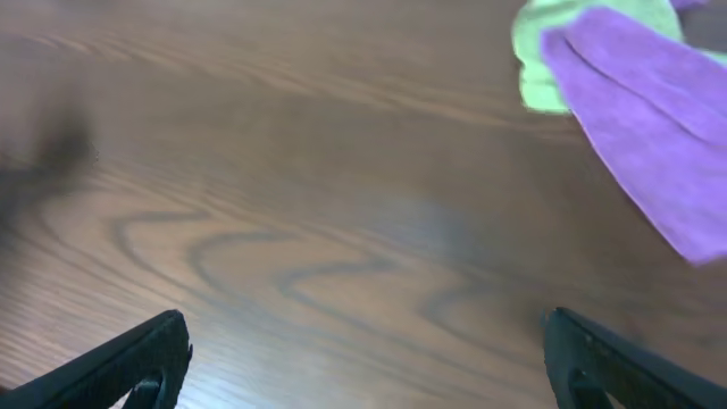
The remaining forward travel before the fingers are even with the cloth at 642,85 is 32.6 centimetres.
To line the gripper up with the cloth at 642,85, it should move 29.1 centimetres right and 2.5 centimetres up.
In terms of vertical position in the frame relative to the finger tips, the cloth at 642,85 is further up.
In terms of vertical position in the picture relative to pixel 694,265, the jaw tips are further down.
